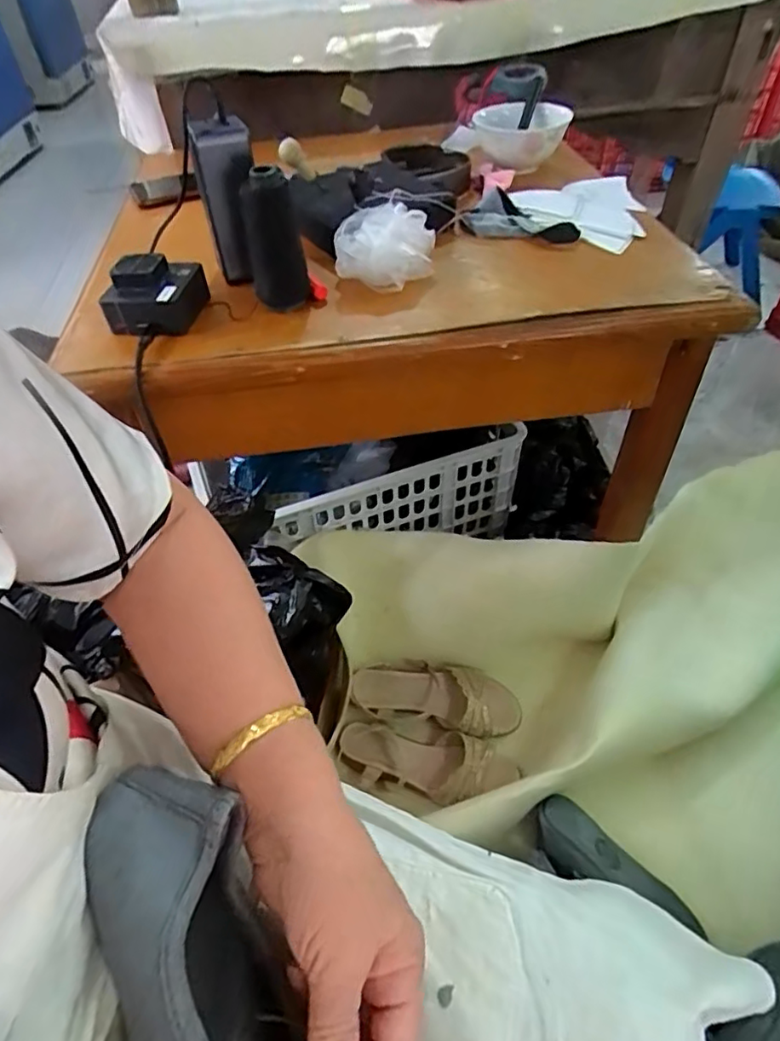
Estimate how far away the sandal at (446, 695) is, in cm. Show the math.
Endpoints: (352, 675), (521, 717)
True span ≈ 25.1 cm
Span in pixels = √((521 - 352)² + (717 - 675)²) = 174 px
Focal length ≈ 590 px
Distance = focal length × true span / span in pixels = 590 × 25.1 / 174 = 85.1 cm
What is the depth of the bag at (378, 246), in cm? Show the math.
Endpoints: (333, 246), (435, 246)
True span ≈ 9.6 cm
Span in pixels = 435 - 333 = 102 px
Distance = focal length × true span / span in pixels = 590 × 9.6 / 102 = 55.5 cm
